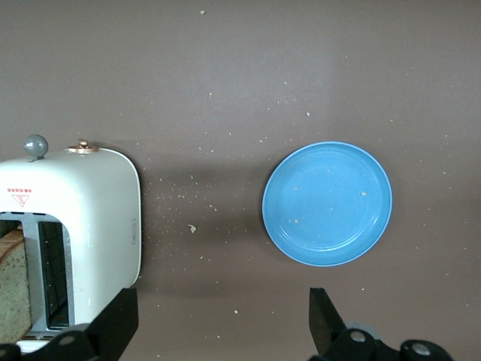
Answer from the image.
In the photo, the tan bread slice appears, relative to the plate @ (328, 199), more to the left.
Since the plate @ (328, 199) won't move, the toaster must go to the right in the image to meet it.
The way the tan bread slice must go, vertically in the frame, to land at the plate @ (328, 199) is up.
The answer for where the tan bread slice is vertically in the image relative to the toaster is down.
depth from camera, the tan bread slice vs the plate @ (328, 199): closer
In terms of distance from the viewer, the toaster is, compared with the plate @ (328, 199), closer.
